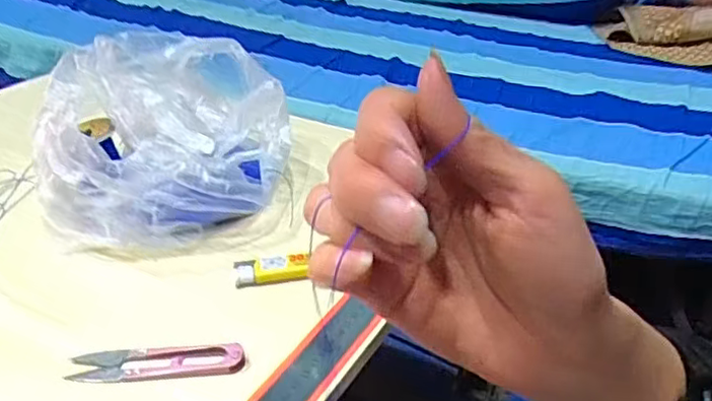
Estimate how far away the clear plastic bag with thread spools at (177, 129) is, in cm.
54.2
